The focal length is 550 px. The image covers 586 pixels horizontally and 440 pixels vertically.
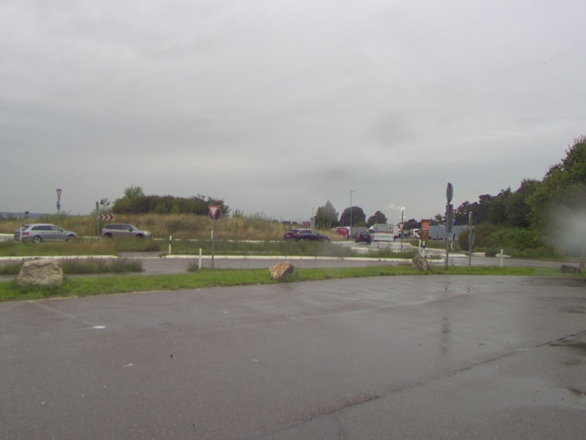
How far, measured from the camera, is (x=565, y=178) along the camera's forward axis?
24.5m

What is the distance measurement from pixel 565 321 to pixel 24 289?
30.3 feet

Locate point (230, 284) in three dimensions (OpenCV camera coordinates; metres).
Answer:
(-1.46, 1.40, 12.39)

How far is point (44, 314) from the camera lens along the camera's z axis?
7778 mm

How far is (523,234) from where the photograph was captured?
52135 millimetres

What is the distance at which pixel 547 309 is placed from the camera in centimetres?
1056

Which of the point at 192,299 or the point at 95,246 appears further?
the point at 95,246

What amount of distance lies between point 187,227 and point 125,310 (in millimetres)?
45049

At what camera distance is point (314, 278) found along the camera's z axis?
14.3 meters

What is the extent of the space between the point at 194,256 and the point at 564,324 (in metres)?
26.3

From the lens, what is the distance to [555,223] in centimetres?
2533

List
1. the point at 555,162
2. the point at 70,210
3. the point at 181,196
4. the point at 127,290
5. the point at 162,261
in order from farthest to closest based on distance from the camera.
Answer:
the point at 181,196 > the point at 70,210 > the point at 162,261 > the point at 555,162 > the point at 127,290

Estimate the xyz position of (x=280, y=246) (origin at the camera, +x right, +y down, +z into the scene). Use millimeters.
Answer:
(-1029, 1871, 39657)

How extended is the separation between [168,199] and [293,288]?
5710cm

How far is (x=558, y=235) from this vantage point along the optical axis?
25.3 m

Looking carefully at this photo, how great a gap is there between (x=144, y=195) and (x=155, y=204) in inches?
78.4

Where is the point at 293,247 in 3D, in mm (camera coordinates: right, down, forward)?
(-70, 1891, 39839)

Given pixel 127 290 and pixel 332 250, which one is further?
pixel 332 250

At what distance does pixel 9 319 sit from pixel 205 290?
14.0ft

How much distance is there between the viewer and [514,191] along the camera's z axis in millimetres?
55882

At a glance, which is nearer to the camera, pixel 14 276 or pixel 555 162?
pixel 14 276

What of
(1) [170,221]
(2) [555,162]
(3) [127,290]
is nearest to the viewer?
(3) [127,290]

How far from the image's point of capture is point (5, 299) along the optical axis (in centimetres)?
886
